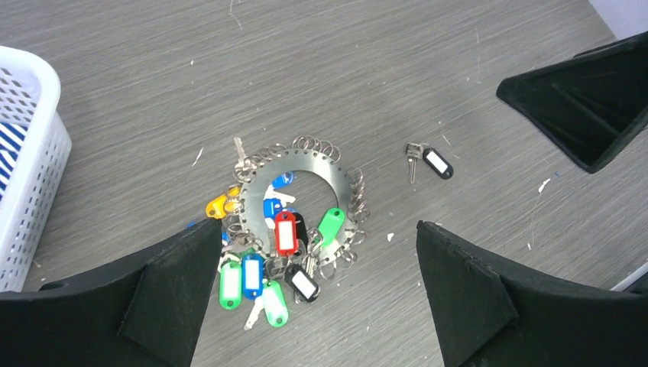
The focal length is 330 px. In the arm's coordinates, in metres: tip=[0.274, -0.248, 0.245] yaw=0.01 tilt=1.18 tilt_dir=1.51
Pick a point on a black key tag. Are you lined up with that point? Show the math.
Black key tag: pixel (432, 158)
Going straight down, the gripper lands at: (285, 263)
Error right in the picture ≈ 0.180 m
Error up in the picture ≈ 0.131 m
Picture right, in the arm's axes = (cos(yaw), sin(yaw)) = (cos(0.01), sin(0.01)) = (1.000, 0.010)
Picture up, in the arm's axes = (-sin(yaw), cos(yaw)) = (-0.010, 1.000)
Move = error right × picture right + error up × picture up = 0.180 × (1.000, 0.010) + 0.131 × (-0.010, 1.000) = (0.179, 0.133) m
New position = tip + move = (0.274, -0.248) + (0.179, 0.133) = (0.453, -0.115) m
Distance to move = √(0.179² + 0.133²) = 0.223 m
Lined up (within 0.02 m)? 0.223 ≥ 0.02, so no
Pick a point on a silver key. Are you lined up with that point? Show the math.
Silver key: pixel (413, 148)
Going straight down, the gripper lands at: (285, 263)
Error right in the picture ≈ 0.155 m
Error up in the picture ≈ 0.145 m
Picture right, in the arm's axes = (cos(yaw), sin(yaw)) = (cos(0.01), sin(0.01)) = (1.000, 0.010)
Picture up, in the arm's axes = (-sin(yaw), cos(yaw)) = (-0.010, 1.000)
Move = error right × picture right + error up × picture up = 0.155 × (1.000, 0.010) + 0.145 × (-0.010, 1.000) = (0.154, 0.147) m
New position = tip + move = (0.274, -0.248) + (0.154, 0.147) = (0.428, -0.101) m
Distance to move = √(0.154² + 0.147²) = 0.213 m
Lined up (within 0.02 m)? 0.213 ≥ 0.02, so no
